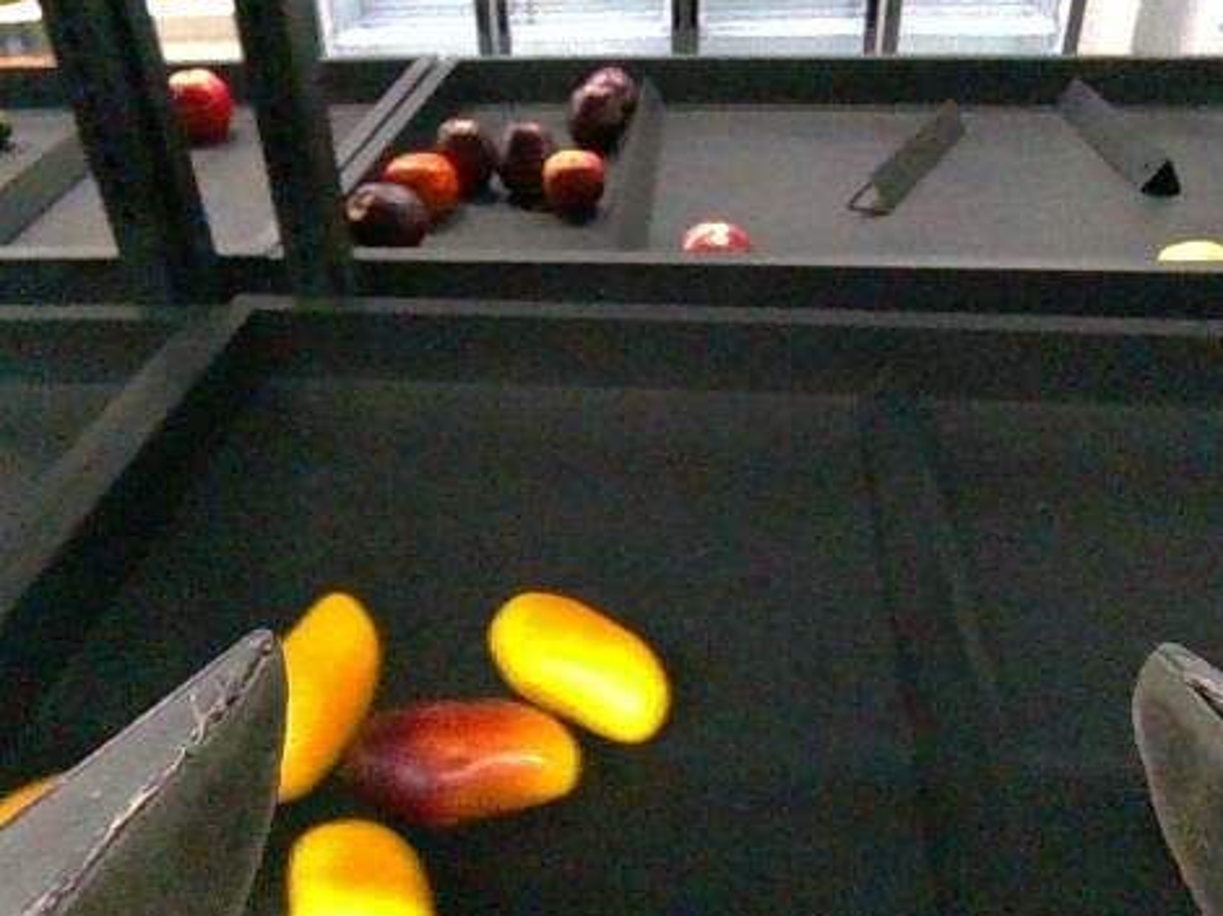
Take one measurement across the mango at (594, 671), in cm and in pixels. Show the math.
Physical span ≈ 11.1 cm
Edge pixels: (492, 621), (667, 708)
Span in pixels = sqrt((667 - 492)^2 + (708 - 621)^2) = 195 px
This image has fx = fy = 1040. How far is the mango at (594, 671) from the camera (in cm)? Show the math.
Distance = focal length * physical span / span in pixels = 1040 * 11.1 / 195 = 59.2 cm
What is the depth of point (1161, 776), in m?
0.096
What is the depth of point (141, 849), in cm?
7.3
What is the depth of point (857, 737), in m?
0.567
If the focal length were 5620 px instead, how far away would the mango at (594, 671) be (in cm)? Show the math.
Distance = focal length * physical span / span in pixels = 5620 * 11.1 / 195 = 319.9 cm
